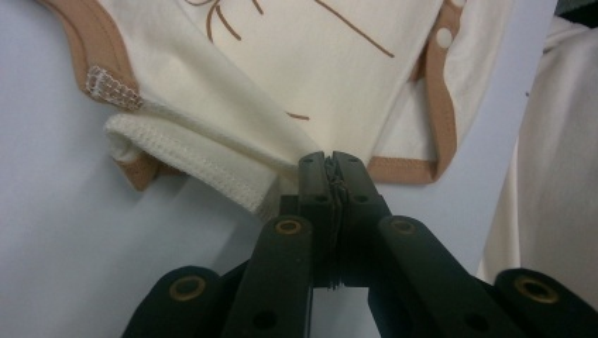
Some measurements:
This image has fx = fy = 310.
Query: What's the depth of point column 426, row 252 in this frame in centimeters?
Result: 6.3 cm
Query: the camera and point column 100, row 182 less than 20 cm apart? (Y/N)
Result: Y
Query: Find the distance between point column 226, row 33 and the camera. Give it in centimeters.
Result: 11.2 cm
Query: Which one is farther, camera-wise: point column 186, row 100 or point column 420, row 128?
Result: point column 420, row 128
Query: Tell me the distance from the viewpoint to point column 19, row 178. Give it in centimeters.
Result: 10.0 cm
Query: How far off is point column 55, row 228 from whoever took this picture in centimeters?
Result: 9.7 cm
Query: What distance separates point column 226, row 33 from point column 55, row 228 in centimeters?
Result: 8.7 cm
